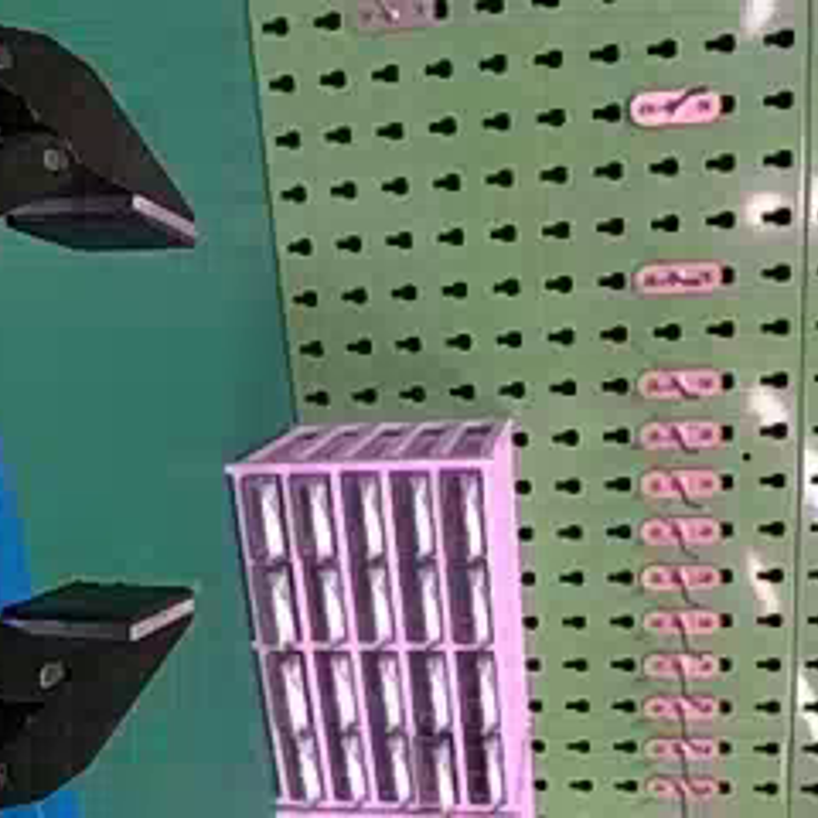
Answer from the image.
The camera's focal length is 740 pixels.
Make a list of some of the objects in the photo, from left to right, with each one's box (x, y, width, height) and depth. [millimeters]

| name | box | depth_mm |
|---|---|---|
| pink drawer cabinet | [228, 423, 307, 395] | 605 |
| pink pegboard hook | [631, 85, 98, 45] | 646 |
| pink pegboard hook | [634, 262, 99, 35] | 682 |
| pink pegboard hook | [637, 368, 96, 34] | 704 |
| pink pegboard hook | [641, 467, 85, 37] | 723 |
| pink pegboard hook | [641, 518, 82, 31] | 736 |
| pink pegboard hook | [641, 419, 88, 34] | 711 |
| pink pegboard hook | [641, 566, 82, 27] | 747 |
| pink pegboard hook | [644, 610, 79, 27] | 757 |
| pink pegboard hook | [644, 654, 75, 24] | 767 |
| pink pegboard hook | [644, 740, 75, 23] | 788 |
| pink pegboard hook | [644, 695, 79, 28] | 777 |

